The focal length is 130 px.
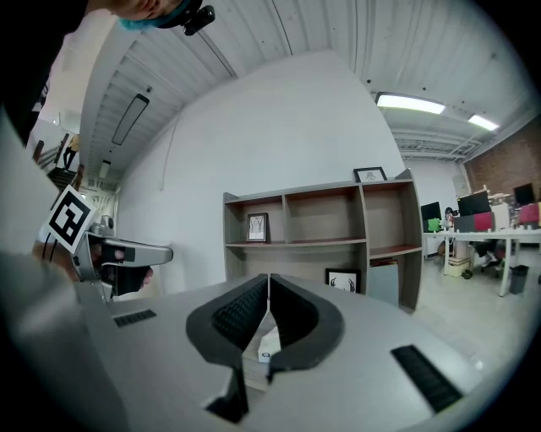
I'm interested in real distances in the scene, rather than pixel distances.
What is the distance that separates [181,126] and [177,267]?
162.9 cm

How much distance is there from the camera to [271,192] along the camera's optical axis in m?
0.685

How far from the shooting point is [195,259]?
83.3cm

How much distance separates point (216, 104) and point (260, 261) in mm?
1535

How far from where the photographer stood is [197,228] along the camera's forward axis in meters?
0.855

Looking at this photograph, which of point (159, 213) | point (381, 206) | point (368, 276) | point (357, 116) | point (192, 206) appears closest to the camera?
point (368, 276)

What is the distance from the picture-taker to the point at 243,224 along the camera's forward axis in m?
0.723

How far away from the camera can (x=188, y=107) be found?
50.33 inches

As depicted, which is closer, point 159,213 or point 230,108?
point 230,108

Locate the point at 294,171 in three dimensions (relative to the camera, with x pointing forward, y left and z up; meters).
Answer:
(0.656, -0.125, 0.226)

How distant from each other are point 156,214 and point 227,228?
1142mm

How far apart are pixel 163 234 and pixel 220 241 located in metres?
0.776

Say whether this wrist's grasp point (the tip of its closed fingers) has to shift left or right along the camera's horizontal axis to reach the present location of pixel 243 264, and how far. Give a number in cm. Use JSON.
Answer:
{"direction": "left", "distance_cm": 14.8}

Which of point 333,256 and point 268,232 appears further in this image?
point 268,232

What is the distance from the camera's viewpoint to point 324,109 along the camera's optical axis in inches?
25.05

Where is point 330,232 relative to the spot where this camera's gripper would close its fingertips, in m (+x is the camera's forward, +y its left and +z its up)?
(0.458, -0.284, -0.034)

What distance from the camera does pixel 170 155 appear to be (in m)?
1.177

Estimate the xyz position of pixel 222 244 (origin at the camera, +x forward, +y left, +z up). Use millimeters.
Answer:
(759, 302, -190)

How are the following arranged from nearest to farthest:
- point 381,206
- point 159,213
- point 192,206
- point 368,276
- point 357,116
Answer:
point 368,276, point 381,206, point 357,116, point 192,206, point 159,213

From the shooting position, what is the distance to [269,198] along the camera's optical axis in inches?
22.83

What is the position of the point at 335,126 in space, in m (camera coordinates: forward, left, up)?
(0.604, -0.368, 0.500)

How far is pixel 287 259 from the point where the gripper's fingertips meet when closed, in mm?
546

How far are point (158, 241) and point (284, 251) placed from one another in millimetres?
1313

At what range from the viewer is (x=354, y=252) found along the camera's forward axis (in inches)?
20.23

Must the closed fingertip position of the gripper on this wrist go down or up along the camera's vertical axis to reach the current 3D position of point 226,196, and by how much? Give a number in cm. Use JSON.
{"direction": "up", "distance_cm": 14.7}

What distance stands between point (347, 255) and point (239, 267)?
0.561 metres
